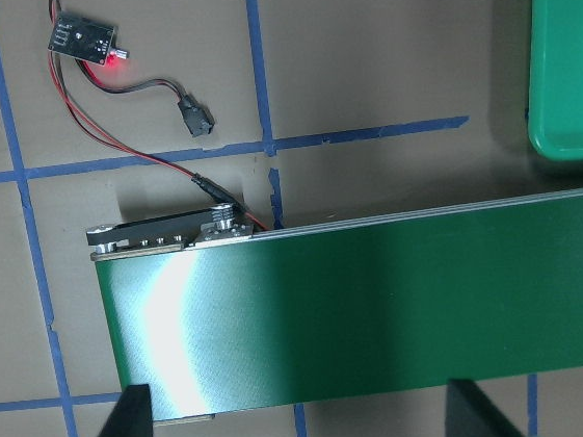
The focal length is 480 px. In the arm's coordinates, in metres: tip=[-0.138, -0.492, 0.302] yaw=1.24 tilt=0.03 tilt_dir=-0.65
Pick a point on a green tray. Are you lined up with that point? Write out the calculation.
Green tray: pixel (558, 76)
Spot straight below the gripper: (277, 248)
Offset right in the picture ≈ 0.259 m
Offset up in the picture ≈ 0.140 m
Picture right, in the arm's axes = (cos(yaw), sin(yaw)) = (cos(1.24), sin(1.24)) = (0.325, 0.946)
Picture up, in the arm's axes = (-sin(yaw), cos(yaw)) = (-0.946, 0.325)
Move = offset right × picture right + offset up × picture up = 0.259 × (0.325, 0.946) + 0.140 × (-0.946, 0.325) = (-0.048, 0.291) m
Target = tip + move = (-0.138, -0.492) + (-0.048, 0.291) = (-0.186, -0.201) m
Length of the move = √((-0.048)² + 0.291²) = 0.295 m
Lined up (within 0.02 m)? 0.295 ≥ 0.02, so no
